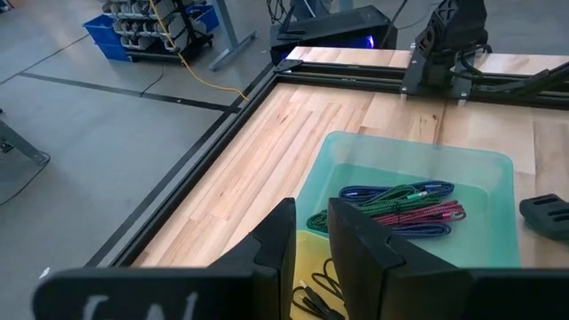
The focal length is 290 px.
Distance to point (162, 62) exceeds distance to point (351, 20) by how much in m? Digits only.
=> 1.84
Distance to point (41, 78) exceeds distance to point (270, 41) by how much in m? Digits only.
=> 2.12
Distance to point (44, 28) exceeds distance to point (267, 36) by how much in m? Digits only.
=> 1.29
